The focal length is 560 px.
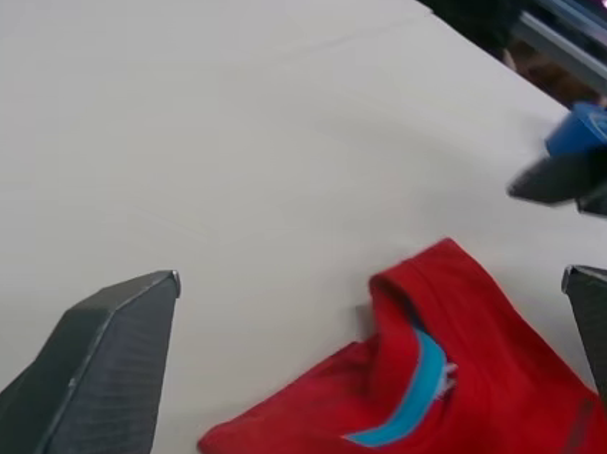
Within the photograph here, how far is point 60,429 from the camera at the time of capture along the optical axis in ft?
0.188

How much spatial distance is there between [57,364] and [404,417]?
15.6 centimetres

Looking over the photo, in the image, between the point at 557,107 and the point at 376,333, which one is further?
the point at 557,107

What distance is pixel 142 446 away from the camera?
0.078 m

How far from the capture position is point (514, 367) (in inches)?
9.87

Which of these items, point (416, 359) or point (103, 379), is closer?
point (103, 379)

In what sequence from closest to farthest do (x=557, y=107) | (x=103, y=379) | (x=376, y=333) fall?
(x=103, y=379) → (x=376, y=333) → (x=557, y=107)

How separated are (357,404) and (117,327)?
147 mm

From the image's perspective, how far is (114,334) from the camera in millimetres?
72

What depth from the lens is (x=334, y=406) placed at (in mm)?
198

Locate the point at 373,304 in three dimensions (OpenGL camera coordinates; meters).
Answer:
(0.030, -0.034, -0.244)

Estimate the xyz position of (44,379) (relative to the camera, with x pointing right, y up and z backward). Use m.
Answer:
(-0.029, -0.017, -0.062)

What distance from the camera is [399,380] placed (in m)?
0.211

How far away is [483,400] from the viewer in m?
0.221

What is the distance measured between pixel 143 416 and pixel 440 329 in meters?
0.186

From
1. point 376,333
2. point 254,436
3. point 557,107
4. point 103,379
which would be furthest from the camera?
point 557,107

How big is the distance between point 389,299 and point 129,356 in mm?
186

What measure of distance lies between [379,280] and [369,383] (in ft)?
0.182

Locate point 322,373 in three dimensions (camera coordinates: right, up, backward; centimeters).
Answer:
(0.7, -5.4, -20.7)

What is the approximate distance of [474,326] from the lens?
0.848ft

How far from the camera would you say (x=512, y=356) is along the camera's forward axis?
0.840ft

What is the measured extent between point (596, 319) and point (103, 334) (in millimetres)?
76

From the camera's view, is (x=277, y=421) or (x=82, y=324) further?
(x=277, y=421)
